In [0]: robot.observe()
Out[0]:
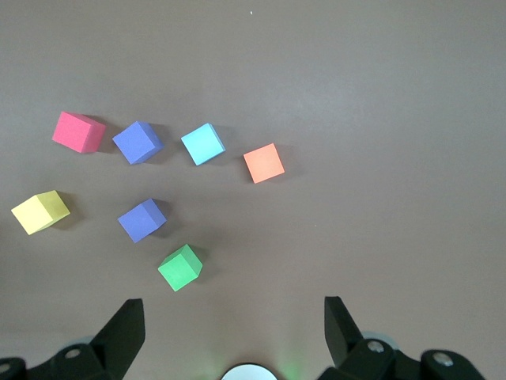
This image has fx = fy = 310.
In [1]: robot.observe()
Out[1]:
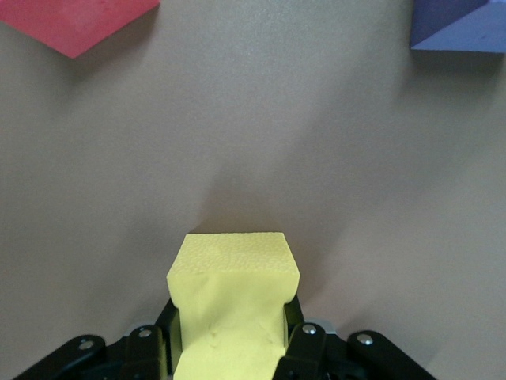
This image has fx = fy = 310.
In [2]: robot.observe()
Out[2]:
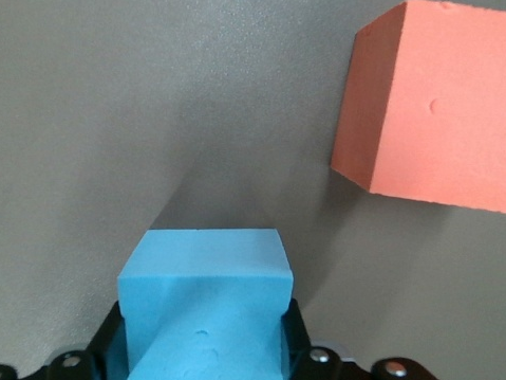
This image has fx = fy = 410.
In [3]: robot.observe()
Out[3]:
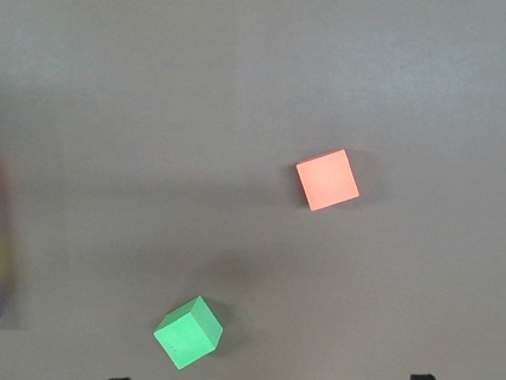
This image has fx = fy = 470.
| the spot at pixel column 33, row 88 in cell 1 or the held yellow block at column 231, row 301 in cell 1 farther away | spot at pixel column 33, row 88 in cell 1 |
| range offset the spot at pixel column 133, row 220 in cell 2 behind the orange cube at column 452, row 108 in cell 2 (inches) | 2.4 |
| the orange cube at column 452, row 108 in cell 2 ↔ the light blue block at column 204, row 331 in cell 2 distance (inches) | 4.4 |
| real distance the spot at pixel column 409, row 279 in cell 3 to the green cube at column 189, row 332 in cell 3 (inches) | 12.1 |
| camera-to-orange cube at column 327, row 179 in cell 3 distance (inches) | 22.3 |
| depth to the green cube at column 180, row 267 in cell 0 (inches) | 24.5 |
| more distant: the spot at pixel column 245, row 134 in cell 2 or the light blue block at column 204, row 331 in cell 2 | spot at pixel column 245, row 134 in cell 2 |
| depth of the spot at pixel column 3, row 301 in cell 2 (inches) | 7.6 |
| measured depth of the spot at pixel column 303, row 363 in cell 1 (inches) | 3.5 |
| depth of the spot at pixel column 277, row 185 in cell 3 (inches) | 24.9 |
